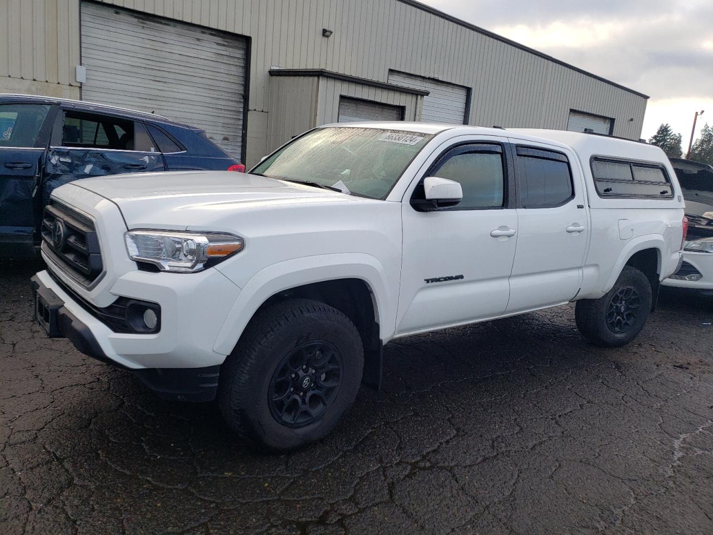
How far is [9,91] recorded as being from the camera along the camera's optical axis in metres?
9.30

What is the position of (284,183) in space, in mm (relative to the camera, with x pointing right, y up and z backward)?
(-473, 553, -3766)

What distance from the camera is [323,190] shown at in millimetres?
3572

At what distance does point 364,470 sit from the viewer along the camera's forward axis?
304cm

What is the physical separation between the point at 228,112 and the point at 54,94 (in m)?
3.42

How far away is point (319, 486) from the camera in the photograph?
286cm

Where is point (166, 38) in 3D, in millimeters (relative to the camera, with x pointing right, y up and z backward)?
(-3642, 4378, -11000)

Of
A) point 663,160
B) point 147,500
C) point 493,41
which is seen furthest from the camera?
point 493,41

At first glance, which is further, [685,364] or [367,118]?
[367,118]

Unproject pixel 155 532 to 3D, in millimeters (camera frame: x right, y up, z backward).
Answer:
(-844, -1110, -2408)

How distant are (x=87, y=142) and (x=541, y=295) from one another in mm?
4859

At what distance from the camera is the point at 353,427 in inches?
138

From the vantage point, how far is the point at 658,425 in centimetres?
390

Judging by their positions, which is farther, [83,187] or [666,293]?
[666,293]

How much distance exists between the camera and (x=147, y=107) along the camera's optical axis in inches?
436

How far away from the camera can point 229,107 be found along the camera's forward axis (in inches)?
480

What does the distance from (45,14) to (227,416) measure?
937cm

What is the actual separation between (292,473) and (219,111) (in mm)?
10403

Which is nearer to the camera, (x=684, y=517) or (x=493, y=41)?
(x=684, y=517)

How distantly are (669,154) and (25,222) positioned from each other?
84.0m

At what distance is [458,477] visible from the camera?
120 inches

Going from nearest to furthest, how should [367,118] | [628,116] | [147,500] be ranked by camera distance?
1. [147,500]
2. [367,118]
3. [628,116]

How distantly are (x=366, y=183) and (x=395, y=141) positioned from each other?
0.49 meters
